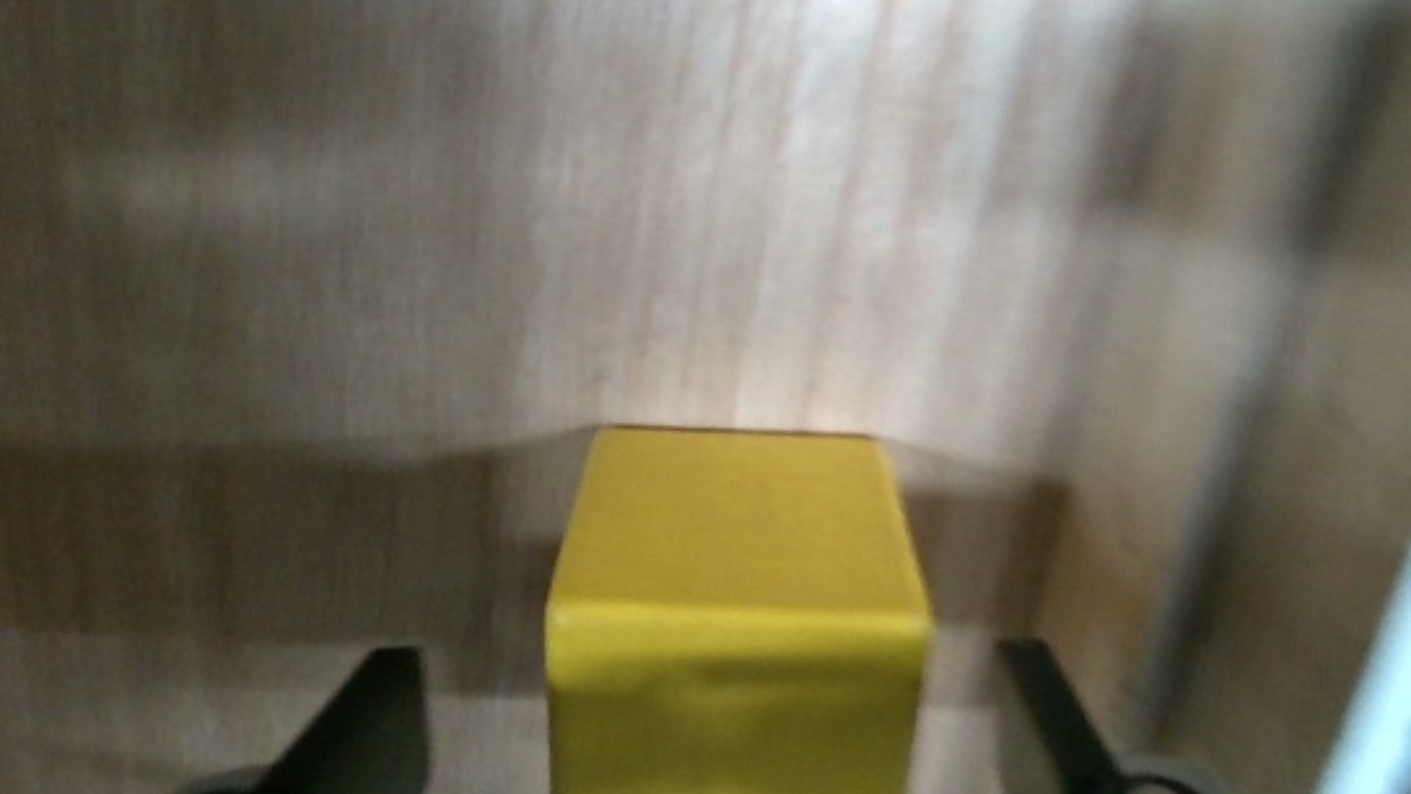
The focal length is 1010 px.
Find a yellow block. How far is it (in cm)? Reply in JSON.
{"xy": [737, 618], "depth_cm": 13.1}
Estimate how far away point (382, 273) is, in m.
0.162
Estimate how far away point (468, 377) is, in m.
0.169
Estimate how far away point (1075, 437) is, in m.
0.175
